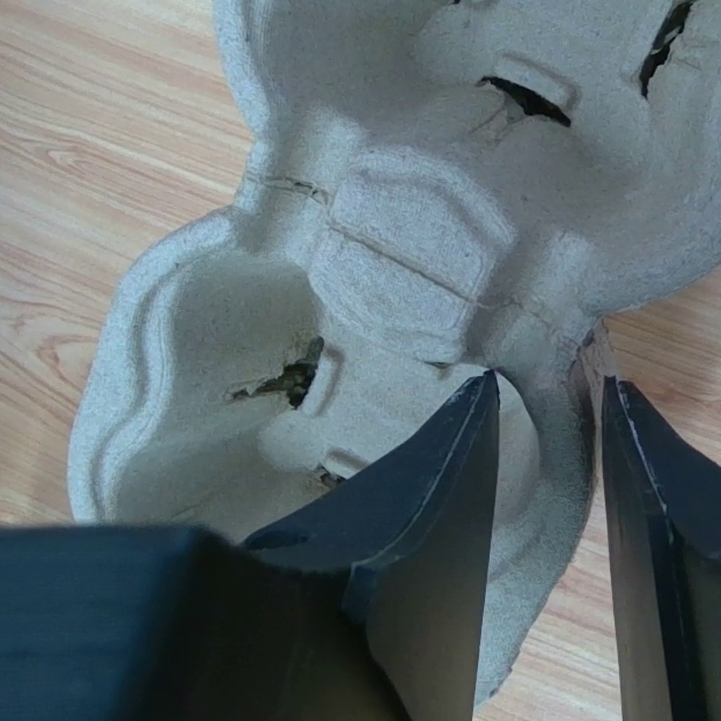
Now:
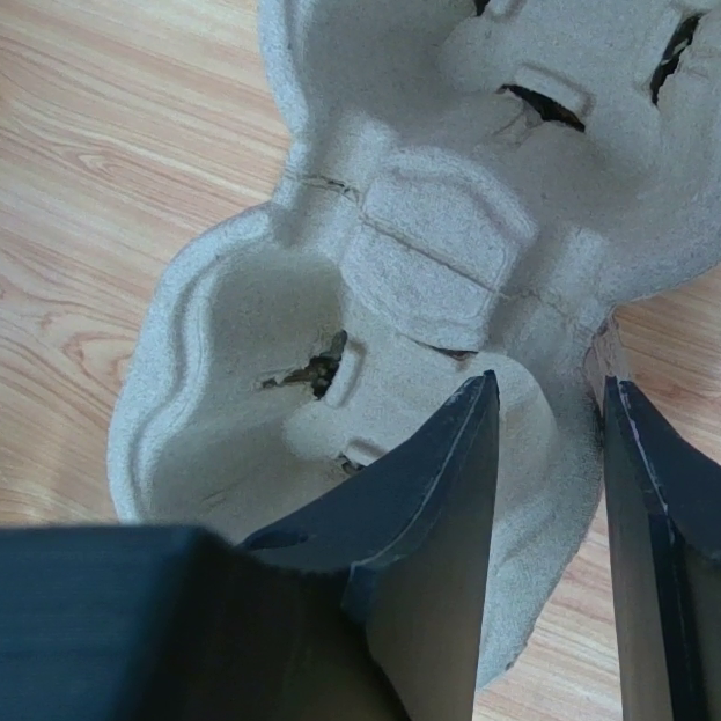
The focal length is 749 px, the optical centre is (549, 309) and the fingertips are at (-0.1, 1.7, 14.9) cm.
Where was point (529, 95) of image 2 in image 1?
[511, 88]
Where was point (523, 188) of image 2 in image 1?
[502, 189]
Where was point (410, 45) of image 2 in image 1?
[382, 35]
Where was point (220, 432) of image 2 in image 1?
[189, 446]
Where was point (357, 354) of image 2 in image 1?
[334, 362]
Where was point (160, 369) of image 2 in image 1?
[119, 383]
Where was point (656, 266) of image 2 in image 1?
[644, 274]
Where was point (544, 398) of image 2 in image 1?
[527, 413]
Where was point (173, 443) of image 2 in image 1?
[137, 460]
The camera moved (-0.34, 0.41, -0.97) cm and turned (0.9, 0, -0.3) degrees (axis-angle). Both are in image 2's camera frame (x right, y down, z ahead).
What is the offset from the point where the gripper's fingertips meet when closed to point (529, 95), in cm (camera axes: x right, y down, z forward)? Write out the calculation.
Same point in image 1: (511, 88)
Lens distortion: small
With the camera's turn undone = (511, 88) rotated by (-0.9, 0, 0.3) degrees = (512, 101)
Parallax in x = 512 - 529 = -17 px
Pixels from centre = 512 - 549 = -37 px
Depth = (focal length * move right - pixels from centre * move ahead) / parallax = (749 * (-0.34) - (-37) * (-0.97)) / (-17) = (-254.66 - 35.89) / (-17) = -290.55 / (-17) = 17.1 cm
Right of the camera = (x - centre x) * depth / focal length = (529 - 549) * 17.1 / 749 = -0.5 cm
Down from the camera = (y - centre y) * depth / focal length = (95 - 309) * 17.1 / 749 = -4.9 cm
Offset = (right, down, depth) - fingertips = (-0.5, -4.9, 17.1) - (-0.1, 1.7, 14.9) = (-0.4, -6.6, 2.2) cm
Between the fingers? no
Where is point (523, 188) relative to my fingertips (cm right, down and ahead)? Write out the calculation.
Same point in image 1: (502, 189)
Lens distortion: small
With the camera's turn undone = (502, 189) rotated by (-0.9, 0, 0.3) degrees = (503, 201)
Parallax in x = 503 - 523 = -20 px
Pixels from centre = 503 - 549 = -46 px
Depth = (focal length * move right - pixels from centre * move ahead) / parallax = (749 * (-0.34) - (-46) * (-0.97)) / (-20) = (-254.66 - 44.62) / (-20) = -299.28 / (-20) = 15.0 cm
Right of the camera = (x - centre x) * depth / focal length = (523 - 549) * 15.0 / 749 = -0.5 cm
Down from the camera = (y - centre y) * depth / focal length = (188 - 309) * 15.0 / 749 = -2.4 cm
Offset = (right, down, depth) - fingertips = (-0.5, -2.4, 15.0) - (-0.1, 1.7, 14.9) = (-0.4, -4.1, 0.1) cm
Between the fingers? no
